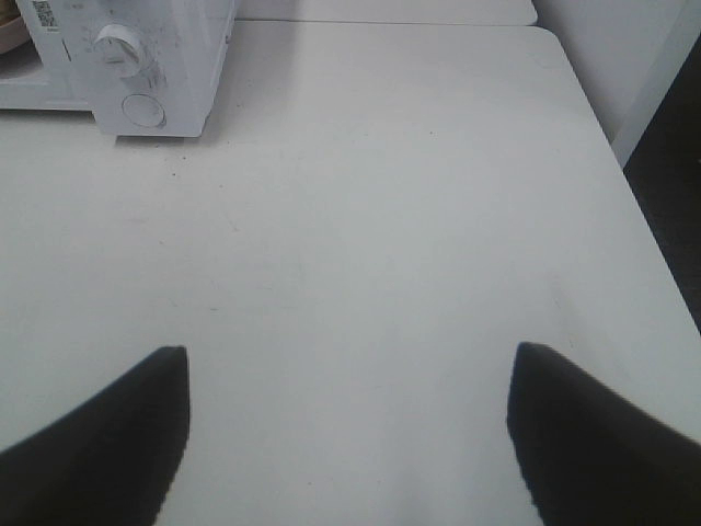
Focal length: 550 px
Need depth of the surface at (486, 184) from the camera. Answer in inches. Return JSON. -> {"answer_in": 19.4}
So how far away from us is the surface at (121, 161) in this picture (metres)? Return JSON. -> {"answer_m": 0.504}
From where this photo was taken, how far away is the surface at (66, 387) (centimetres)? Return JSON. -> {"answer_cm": 36.1}
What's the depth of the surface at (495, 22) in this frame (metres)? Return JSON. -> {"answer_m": 0.682}
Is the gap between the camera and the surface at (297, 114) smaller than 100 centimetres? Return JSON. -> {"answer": true}
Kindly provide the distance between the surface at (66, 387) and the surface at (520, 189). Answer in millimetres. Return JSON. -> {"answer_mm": 389}
